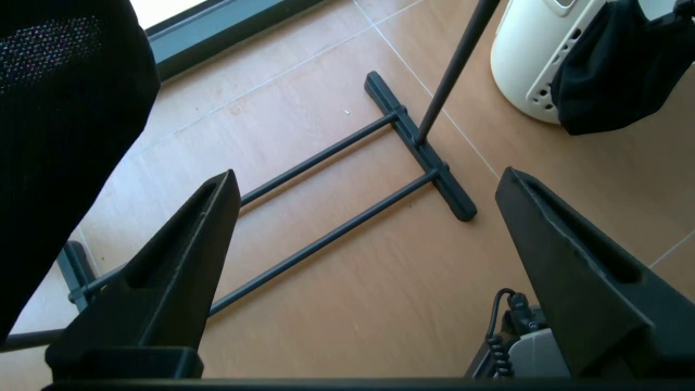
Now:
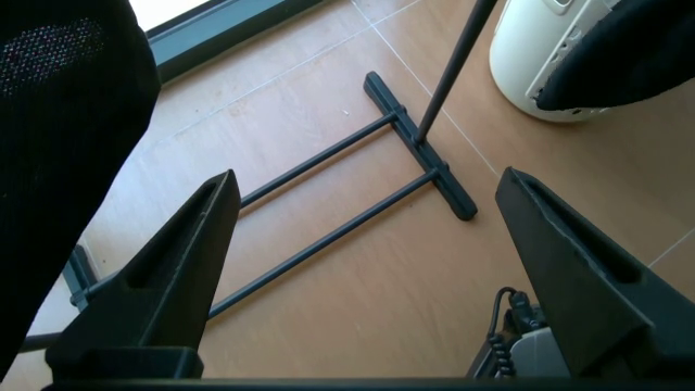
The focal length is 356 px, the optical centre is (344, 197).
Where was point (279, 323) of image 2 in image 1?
[277, 322]
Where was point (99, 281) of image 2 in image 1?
[97, 279]
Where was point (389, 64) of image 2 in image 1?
[390, 64]
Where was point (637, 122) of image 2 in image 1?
[638, 124]
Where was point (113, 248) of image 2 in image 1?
[112, 245]
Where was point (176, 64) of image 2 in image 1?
[176, 62]
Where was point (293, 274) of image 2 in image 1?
[292, 273]
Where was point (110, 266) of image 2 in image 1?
[108, 264]
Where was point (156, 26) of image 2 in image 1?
[155, 25]
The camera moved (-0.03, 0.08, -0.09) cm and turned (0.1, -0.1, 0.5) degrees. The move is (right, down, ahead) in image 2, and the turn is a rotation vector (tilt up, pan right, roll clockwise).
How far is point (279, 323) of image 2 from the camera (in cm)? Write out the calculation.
Match in image 1: (277, 322)
Lens distortion: small
With the camera's turn undone = (277, 322) rotated by (-0.1, 0.1, -0.5) degrees = (279, 323)
Shift in x = 279 − 279 = 0 px, too small to triangulate
Estimated depth ≈ 70.4 cm
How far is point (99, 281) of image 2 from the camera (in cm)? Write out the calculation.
Match in image 1: (97, 279)
Lens distortion: small
With the camera's turn undone = (97, 279) rotated by (-0.1, 0.1, -0.5) degrees = (99, 282)
Shift in y = 282 − 281 = 1 px, too small to triangulate
Estimated depth ≈ 71.3 cm
